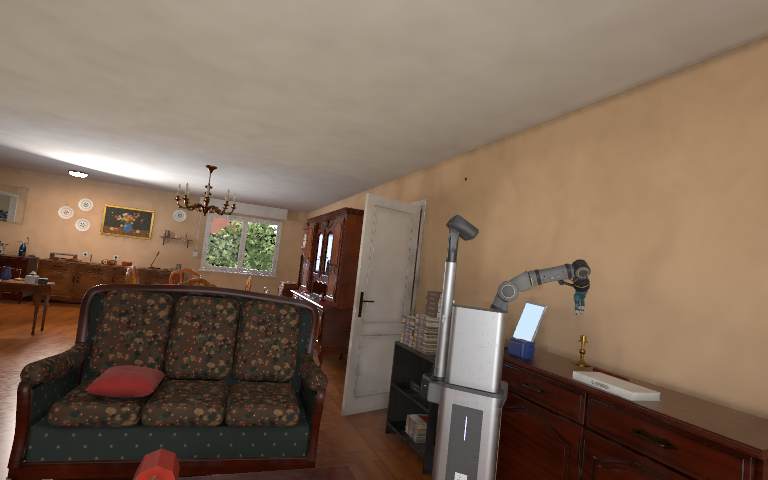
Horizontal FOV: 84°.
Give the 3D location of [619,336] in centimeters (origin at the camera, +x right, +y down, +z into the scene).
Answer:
(118.4, 48.5, 213.9)

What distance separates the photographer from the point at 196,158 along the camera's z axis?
5270 mm

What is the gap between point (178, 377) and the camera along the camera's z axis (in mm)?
2892

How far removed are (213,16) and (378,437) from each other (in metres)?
3.10

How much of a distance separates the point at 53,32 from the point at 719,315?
3.56m

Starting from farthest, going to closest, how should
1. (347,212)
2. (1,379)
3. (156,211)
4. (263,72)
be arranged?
(156,211)
(347,212)
(1,379)
(263,72)

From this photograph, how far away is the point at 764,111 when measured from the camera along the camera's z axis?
167.8cm

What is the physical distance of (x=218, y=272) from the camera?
925.9 cm

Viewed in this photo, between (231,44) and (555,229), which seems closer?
(231,44)

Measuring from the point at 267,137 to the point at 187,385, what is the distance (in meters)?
2.26

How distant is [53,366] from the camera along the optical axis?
235.1 cm

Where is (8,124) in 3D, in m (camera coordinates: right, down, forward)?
(-4.048, -1.245, 4.586)

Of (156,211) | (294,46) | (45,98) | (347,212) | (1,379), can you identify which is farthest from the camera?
(156,211)

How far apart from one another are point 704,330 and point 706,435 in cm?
61.6

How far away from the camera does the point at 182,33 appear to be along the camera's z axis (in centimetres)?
220.3

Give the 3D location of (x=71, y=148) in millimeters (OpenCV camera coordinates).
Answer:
(-4045, -1184, 5507)

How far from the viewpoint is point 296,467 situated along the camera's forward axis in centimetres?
260.9

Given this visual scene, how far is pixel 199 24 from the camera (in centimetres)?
209.5

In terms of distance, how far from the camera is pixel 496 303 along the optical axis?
6.075 feet

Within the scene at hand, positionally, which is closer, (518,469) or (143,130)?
(518,469)

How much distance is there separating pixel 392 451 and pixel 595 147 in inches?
99.40

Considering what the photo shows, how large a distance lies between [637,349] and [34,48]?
378.2 centimetres

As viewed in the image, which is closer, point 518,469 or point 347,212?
point 518,469
